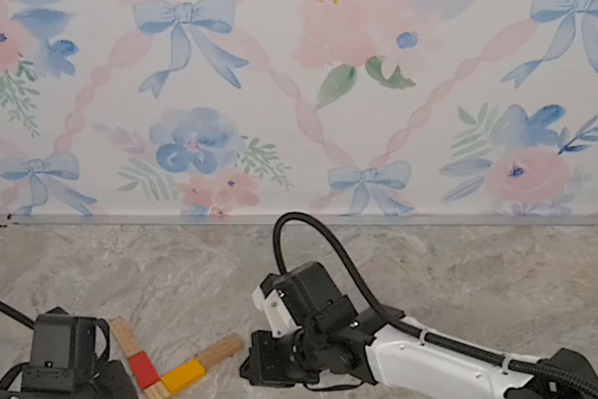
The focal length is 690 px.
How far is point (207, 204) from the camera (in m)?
1.25
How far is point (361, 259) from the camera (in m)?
1.19
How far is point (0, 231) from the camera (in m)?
1.25
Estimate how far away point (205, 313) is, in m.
1.11
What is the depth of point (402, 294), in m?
1.14
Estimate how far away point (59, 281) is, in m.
1.15
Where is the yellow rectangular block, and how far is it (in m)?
(185, 375), 1.027 m
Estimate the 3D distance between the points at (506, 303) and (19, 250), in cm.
82.9
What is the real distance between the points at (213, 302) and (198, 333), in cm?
6.4
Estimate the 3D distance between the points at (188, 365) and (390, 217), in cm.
48.1
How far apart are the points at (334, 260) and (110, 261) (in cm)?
38.1
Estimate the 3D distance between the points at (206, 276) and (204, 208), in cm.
16.4
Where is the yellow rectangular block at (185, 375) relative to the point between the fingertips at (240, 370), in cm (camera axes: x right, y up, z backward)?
-8.5, -1.4, -6.7
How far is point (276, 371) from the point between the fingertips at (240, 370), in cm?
10.4
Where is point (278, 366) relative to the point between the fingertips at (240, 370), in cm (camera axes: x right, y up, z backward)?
5.2, 1.5, 9.3
